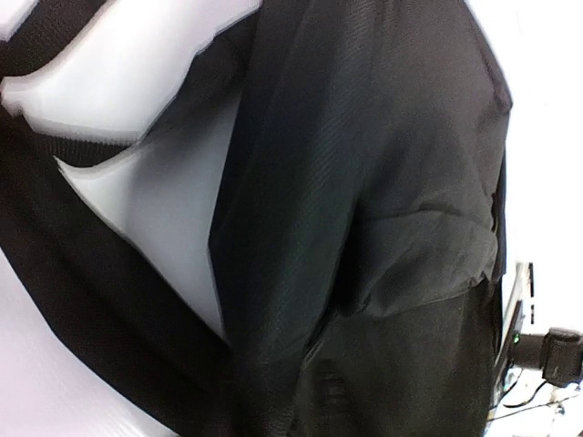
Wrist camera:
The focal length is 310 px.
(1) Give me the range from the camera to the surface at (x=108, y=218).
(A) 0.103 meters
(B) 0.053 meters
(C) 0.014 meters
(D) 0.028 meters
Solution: A
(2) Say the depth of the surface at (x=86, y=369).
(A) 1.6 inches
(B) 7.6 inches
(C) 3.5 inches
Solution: C
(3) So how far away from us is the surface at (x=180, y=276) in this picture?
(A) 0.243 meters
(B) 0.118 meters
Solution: B
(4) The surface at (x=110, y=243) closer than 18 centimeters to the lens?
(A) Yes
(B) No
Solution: A
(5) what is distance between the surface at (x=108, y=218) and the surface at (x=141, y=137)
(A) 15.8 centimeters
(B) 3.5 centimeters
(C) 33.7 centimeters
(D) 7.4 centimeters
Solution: B
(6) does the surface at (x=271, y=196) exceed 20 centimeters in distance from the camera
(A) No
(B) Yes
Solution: A
